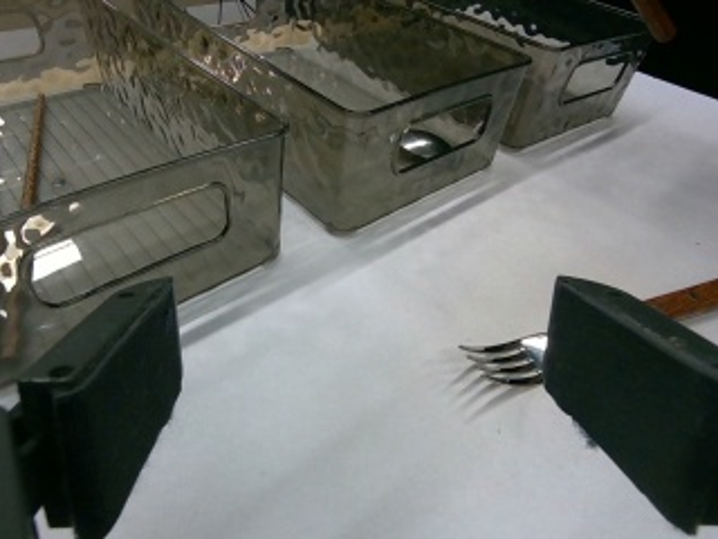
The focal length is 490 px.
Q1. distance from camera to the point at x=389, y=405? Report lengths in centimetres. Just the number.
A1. 20.6

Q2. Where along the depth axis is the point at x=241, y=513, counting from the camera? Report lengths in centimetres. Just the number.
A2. 16.6

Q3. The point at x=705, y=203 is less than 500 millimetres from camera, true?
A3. Yes

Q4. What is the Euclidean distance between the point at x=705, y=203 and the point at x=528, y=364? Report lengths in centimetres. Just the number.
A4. 22.9

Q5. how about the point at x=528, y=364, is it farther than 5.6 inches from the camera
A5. Yes

